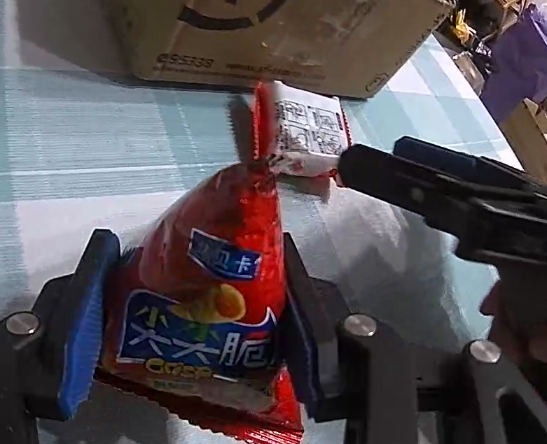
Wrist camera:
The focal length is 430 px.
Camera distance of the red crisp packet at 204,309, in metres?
Approximately 0.095 metres.
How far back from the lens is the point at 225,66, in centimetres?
Approximately 22.0 centimetres.
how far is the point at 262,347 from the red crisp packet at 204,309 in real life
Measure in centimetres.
Approximately 1.8 centimetres.
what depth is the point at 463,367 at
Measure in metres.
Approximately 0.080 metres.
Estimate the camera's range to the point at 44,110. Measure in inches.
Approximately 6.9 inches.
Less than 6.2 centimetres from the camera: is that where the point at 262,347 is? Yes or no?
No.
